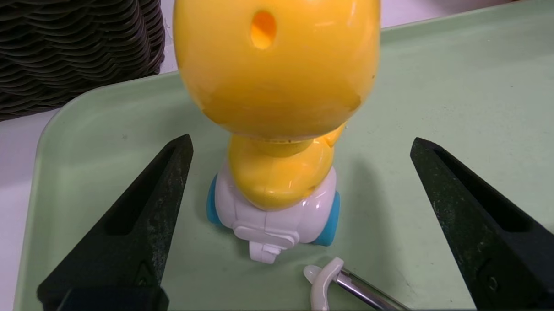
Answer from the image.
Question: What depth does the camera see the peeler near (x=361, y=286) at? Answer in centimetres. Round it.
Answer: 12 cm

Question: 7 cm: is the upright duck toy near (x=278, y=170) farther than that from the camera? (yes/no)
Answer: yes

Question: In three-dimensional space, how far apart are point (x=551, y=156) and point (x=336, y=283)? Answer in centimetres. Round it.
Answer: 14 cm

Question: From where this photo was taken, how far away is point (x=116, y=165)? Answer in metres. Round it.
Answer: 0.16 m

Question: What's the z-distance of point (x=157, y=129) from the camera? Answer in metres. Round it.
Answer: 0.17 m

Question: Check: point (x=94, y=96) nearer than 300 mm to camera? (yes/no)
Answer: yes

